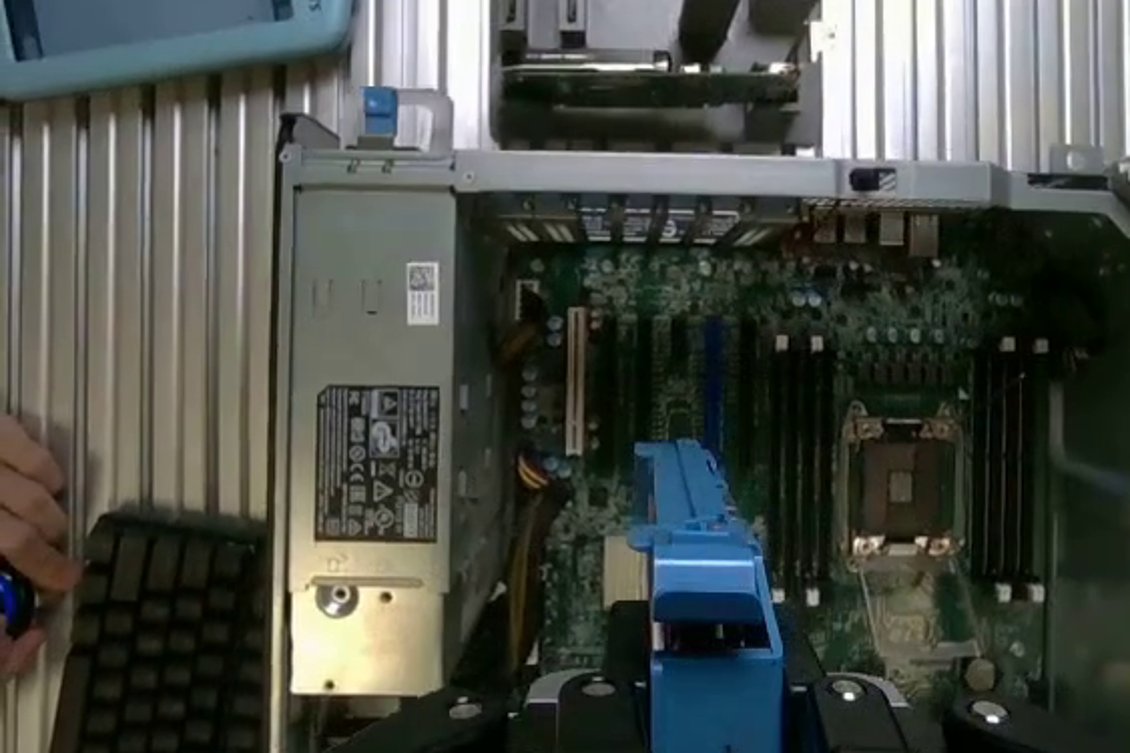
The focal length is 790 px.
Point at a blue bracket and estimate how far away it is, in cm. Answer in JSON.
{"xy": [715, 653], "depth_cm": 10.8}
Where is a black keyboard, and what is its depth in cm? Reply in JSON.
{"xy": [163, 697], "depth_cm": 44.9}
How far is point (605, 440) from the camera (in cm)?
47.1
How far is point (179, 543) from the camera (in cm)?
45.6
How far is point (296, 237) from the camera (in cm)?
32.2
